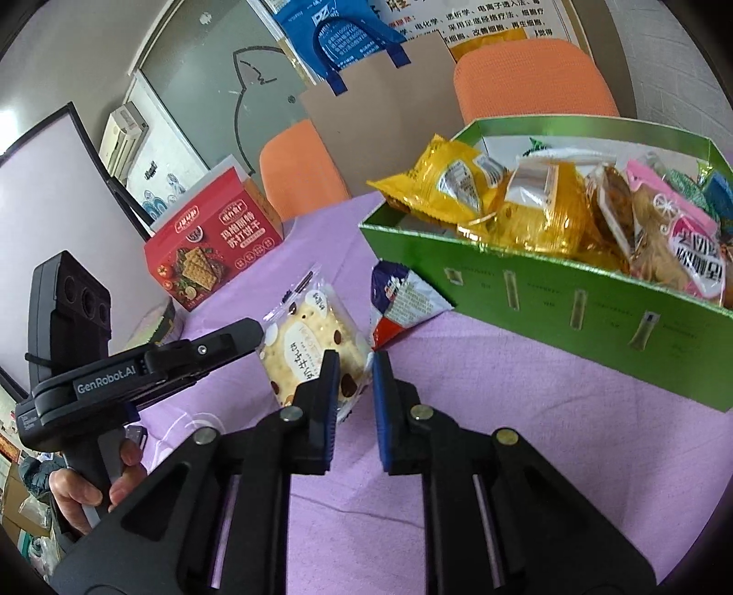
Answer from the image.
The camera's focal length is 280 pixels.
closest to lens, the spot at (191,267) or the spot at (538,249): The spot at (538,249).
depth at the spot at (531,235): 10.2 cm.
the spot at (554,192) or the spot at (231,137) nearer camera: The spot at (554,192).
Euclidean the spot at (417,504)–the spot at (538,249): 13.5 cm.
